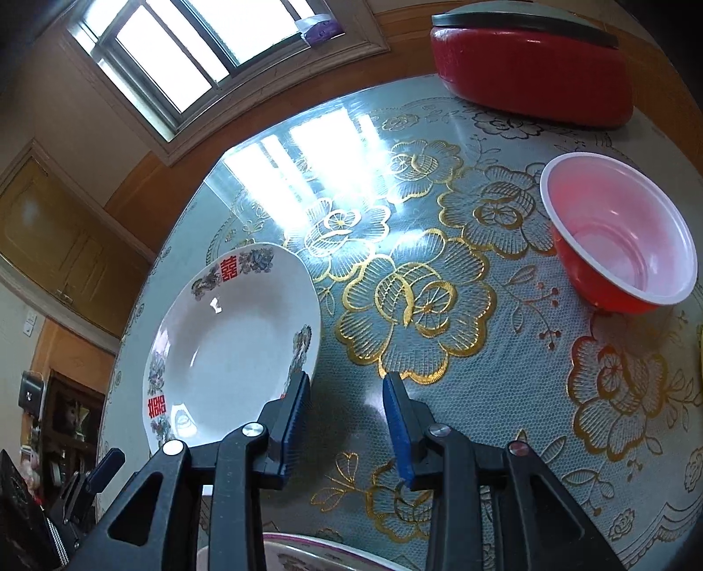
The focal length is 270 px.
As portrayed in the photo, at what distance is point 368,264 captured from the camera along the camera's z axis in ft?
0.682

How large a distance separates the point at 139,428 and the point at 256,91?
1.330m

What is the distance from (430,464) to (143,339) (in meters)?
0.414

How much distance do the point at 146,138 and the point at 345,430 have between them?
1.846 meters

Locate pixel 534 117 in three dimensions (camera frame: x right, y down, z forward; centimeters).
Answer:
(24.2, -24.4, 21.8)

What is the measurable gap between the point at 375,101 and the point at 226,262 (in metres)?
0.408

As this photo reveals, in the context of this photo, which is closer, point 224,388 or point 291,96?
point 224,388

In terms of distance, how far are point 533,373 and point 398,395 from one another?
89mm

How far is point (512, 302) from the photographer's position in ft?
0.481

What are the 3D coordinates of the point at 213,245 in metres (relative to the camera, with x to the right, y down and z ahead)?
(-0.184, -0.085, 0.338)

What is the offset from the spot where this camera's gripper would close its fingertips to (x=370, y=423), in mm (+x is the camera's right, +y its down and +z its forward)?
(14, 33, 20)

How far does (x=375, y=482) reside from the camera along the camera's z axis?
0.130 m

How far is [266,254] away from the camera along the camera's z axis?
206mm

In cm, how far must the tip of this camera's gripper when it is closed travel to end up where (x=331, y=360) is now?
5.3

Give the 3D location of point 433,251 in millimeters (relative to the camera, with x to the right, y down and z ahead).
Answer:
(65, -41, 189)

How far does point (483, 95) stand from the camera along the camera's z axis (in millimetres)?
229

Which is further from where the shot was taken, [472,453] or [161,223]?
[161,223]

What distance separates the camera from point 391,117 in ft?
1.079

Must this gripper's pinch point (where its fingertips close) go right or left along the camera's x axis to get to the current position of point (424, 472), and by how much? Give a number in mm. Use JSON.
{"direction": "right", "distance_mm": 22}

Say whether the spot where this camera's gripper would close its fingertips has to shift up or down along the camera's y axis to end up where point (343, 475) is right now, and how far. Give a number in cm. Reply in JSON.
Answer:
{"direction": "down", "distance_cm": 6.5}

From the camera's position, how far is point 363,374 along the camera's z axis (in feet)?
0.548

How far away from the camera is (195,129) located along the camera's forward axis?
1.066 metres

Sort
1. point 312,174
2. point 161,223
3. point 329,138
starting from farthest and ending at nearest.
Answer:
point 161,223
point 329,138
point 312,174

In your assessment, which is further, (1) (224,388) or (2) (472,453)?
(1) (224,388)

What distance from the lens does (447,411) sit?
135 mm

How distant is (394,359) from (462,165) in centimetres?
20.0

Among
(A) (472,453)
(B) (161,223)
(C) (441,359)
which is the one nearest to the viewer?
(A) (472,453)
